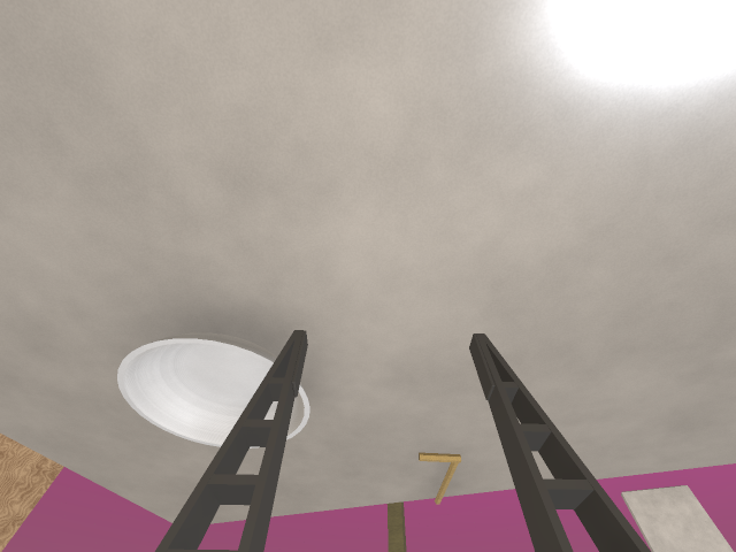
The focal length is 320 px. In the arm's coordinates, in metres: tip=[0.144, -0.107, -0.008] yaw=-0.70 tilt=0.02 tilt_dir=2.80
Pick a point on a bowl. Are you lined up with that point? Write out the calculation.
Bowl: pixel (200, 384)
Going straight down, the gripper lands at: (386, 285)
Error right in the picture ≈ -0.108 m
Error up in the picture ≈ -0.077 m
Picture right, in the arm's axes = (cos(yaw), sin(yaw)) = (cos(-0.70), sin(-0.70)) = (0.765, -0.644)
Picture up, in the arm's axes = (-sin(yaw), cos(yaw)) = (0.644, 0.765)
Move = error right × picture right + error up × picture up = -0.108 × (0.765, -0.644) + (-0.077) × (0.644, 0.765) = (-0.132, 0.011) m
Goal = tip + move = (0.144, -0.107) + (-0.132, 0.011) = (0.012, -0.096) m
Distance to move = √((-0.132)² + 0.011²) = 0.132 m
Lined up (within 0.02 m)? 0.132 ≥ 0.02, so no
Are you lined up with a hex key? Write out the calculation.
Hex key: pixel (449, 473)
Going straight down, the gripper lands at: (386, 285)
Error right in the picture ≈ 0.060 m
Error up in the picture ≈ -0.183 m
Picture right, in the arm's axes = (cos(yaw), sin(yaw)) = (cos(-0.70), sin(-0.70)) = (0.765, -0.644)
Picture up, in the arm's axes = (-sin(yaw), cos(yaw)) = (0.644, 0.765)
Move = error right × picture right + error up × picture up = 0.060 × (0.765, -0.644) + (-0.183) × (0.644, 0.765) = (-0.072, -0.179) m
Goal = tip + move = (0.144, -0.107) + (-0.072, -0.179) = (0.072, -0.286) m
Distance to move = √((-0.072)² + (-0.179)²) = 0.193 m
Lined up (within 0.02 m)? 0.193 ≥ 0.02, so no
